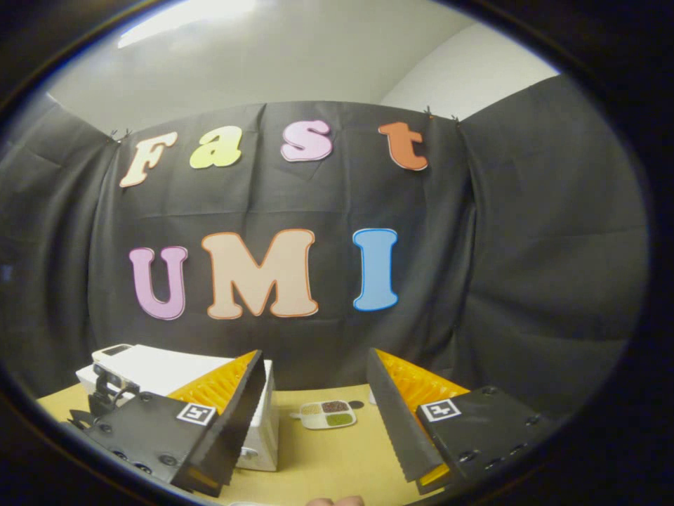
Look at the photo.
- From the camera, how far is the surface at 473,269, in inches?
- 32 inches
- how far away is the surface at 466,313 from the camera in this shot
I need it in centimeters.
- 80 centimeters
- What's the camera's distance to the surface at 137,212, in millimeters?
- 572 millimeters
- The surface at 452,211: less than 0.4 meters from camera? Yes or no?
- No
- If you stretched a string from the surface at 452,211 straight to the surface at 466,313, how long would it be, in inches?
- 19 inches
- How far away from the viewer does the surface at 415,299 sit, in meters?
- 0.78 meters
